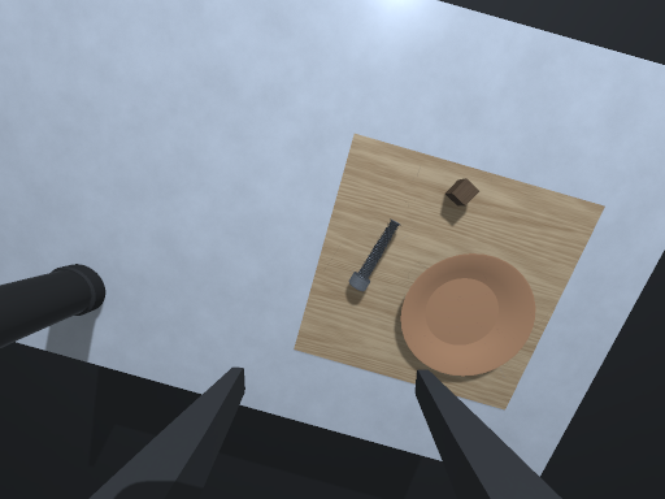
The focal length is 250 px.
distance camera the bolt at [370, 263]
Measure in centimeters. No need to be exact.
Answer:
39 centimeters
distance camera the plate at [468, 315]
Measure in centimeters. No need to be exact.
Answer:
42 centimeters
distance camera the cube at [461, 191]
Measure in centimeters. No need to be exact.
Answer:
36 centimeters
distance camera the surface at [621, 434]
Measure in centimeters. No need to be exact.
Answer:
135 centimeters
